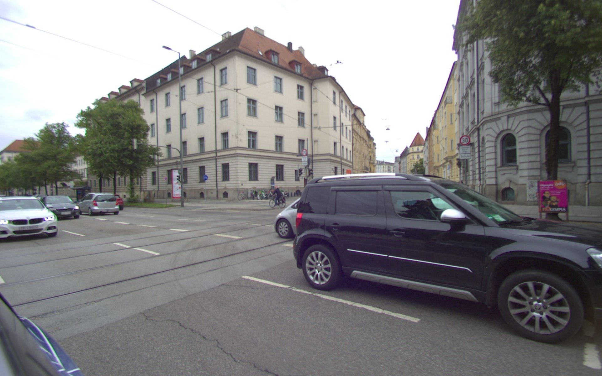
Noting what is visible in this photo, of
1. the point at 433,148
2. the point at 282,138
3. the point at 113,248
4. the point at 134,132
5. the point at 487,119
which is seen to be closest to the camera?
the point at 113,248

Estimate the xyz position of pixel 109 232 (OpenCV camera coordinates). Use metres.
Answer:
(-7.99, 1.89, 13.40)

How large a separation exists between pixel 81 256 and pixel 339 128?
5017 centimetres

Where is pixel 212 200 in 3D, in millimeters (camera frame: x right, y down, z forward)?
(-11316, 1744, 42323)

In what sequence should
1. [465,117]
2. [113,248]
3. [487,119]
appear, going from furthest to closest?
[465,117]
[487,119]
[113,248]

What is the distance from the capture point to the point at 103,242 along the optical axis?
33.9 feet

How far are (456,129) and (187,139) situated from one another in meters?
38.4

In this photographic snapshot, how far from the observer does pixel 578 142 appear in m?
18.5

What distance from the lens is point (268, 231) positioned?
476 inches

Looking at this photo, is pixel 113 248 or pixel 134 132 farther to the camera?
pixel 134 132

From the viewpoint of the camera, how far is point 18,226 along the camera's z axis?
1077 cm

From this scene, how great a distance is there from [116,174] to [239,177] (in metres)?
17.4

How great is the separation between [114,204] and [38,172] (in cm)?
5267

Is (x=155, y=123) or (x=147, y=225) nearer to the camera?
(x=147, y=225)

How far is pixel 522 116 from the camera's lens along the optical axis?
66.1 feet

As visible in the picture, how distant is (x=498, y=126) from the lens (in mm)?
21997

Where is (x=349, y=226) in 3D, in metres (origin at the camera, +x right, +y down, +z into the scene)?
(0.72, 0.52, 4.25)

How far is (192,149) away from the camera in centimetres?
4588

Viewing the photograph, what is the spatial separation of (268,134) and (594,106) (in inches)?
1303

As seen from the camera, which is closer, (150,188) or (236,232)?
(236,232)

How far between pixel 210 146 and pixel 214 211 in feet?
56.9

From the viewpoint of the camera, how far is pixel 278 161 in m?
44.4

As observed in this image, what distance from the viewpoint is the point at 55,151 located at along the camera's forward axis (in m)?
61.1
